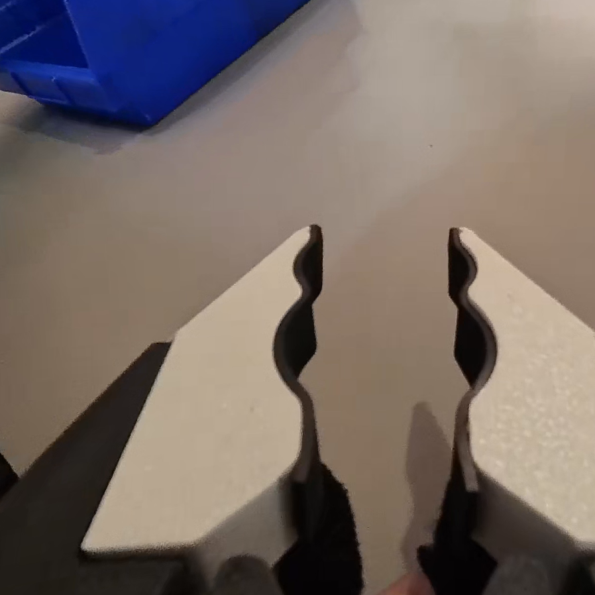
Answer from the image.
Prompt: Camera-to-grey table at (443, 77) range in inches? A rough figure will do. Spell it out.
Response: thirteen inches

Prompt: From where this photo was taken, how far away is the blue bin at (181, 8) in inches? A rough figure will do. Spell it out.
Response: sixteen inches

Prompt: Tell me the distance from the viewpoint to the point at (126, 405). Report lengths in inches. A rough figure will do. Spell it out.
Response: three inches

